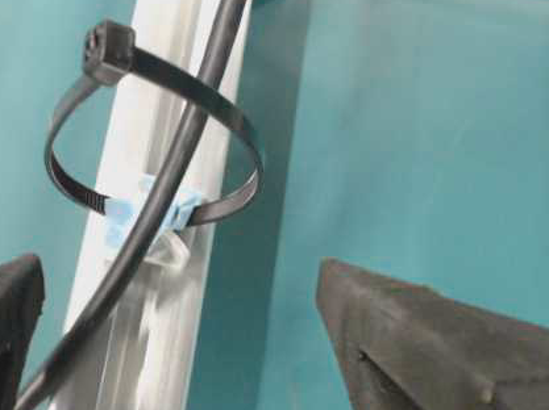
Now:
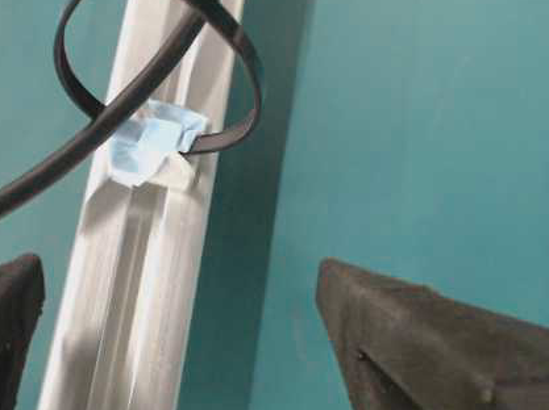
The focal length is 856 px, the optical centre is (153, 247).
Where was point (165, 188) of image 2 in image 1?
[159, 267]
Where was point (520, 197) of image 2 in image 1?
[523, 265]
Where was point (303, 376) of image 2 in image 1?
out of view
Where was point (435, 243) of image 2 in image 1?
hidden
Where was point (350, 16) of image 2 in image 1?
[349, 77]
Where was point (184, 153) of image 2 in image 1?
[180, 230]
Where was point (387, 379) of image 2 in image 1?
on the gripper
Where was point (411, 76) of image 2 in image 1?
[411, 140]
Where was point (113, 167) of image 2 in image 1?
[107, 246]
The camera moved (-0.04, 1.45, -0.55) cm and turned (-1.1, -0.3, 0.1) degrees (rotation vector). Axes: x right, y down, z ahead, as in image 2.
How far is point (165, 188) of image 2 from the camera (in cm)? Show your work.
Same point in image 1: (159, 267)
Lens distortion: small
Corrected for the turn = (159, 267) rotated by (1.1, 0.3, -0.1) degrees = (164, 251)
Disparity in y = 251 - 188 = 63 px
Pixels from centre = 251 - 247 = 4 px
Depth = (focal length * move down - pixels from centre * move ahead) / disparity = (856 * 1.45 - 4 * (-0.55)) / 63 = (1241.2 - (-2.2)) / 63 = 1243.4 / 63 = 19.7 cm
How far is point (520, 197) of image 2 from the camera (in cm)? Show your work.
Same point in image 1: (523, 265)
Lens distortion: small
Corrected for the turn = (523, 265) rotated by (1.1, 0.3, -0.1) degrees = (528, 248)
Disparity in y = 248 - 197 = 51 px
Pixels from centre = 248 - 247 = 1 px
Depth = (focal length * move down - pixels from centre * move ahead) / disparity = (856 * 1.45 - 1 * (-0.55)) / 51 = (1241.2 - (-0.55)) / 51 = 1241.75 / 51 = 24.3 cm
